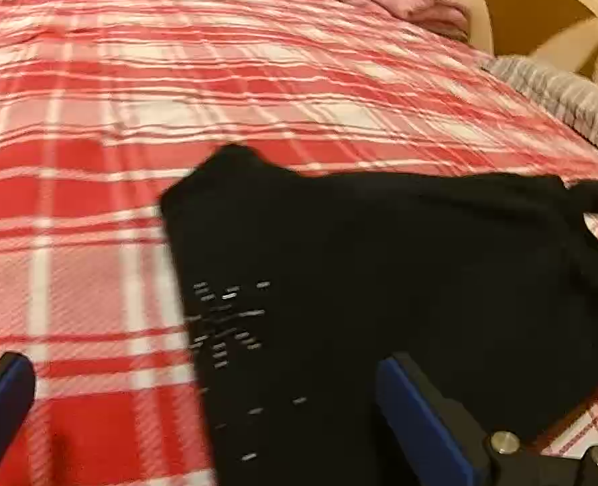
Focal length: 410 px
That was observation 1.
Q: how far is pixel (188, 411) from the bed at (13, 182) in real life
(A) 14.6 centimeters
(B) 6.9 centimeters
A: (A)
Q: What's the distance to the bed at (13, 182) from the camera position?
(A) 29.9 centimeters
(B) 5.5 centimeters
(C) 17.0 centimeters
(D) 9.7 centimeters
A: (C)
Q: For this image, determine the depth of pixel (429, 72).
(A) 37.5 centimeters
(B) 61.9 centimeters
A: (B)
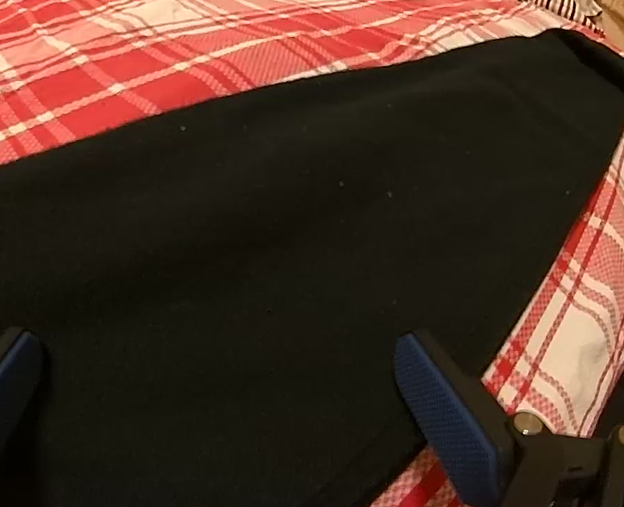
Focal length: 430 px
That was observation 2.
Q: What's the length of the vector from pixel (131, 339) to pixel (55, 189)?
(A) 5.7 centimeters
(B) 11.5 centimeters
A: (A)
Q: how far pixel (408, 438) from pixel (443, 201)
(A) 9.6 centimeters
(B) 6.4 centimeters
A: (A)
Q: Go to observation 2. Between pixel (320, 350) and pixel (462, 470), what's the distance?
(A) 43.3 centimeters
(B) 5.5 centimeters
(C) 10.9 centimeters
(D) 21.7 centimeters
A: (B)
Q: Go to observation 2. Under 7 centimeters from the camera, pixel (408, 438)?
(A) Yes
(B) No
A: (B)
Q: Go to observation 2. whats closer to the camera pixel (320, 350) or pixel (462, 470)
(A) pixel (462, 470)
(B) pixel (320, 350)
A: (A)
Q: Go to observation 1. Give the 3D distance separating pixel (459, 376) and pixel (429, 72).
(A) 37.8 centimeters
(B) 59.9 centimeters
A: (B)
